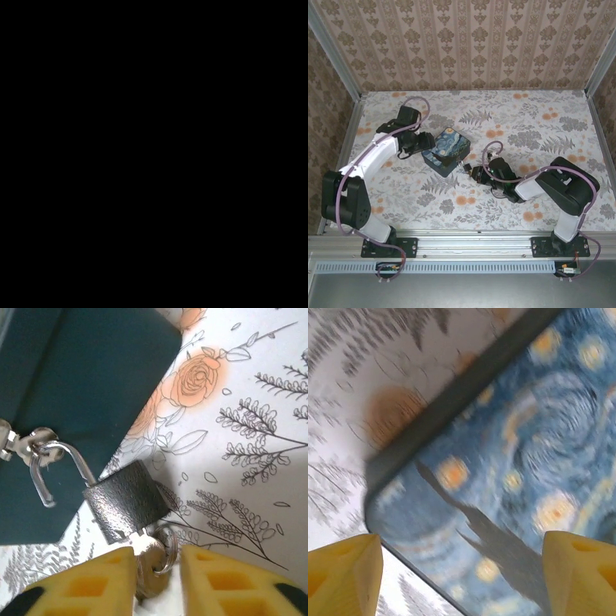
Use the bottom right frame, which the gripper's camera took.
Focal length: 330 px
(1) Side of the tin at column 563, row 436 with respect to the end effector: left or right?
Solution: Right.
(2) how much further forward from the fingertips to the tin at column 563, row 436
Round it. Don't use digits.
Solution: Six centimetres.
